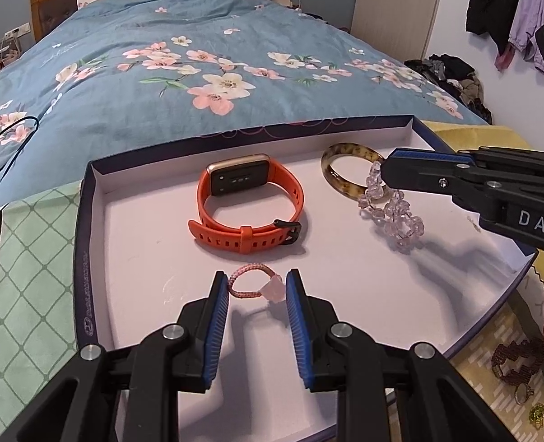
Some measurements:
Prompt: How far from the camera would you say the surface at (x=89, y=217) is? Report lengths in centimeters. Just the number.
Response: 13.8

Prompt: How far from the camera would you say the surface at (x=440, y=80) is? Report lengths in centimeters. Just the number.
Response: 121.8

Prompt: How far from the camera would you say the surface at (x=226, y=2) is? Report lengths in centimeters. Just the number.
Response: 118.9

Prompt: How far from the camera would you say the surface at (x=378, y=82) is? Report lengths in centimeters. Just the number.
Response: 61.4

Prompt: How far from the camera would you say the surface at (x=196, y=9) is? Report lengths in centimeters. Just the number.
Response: 110.4

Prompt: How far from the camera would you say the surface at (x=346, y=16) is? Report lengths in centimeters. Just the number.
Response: 197.3

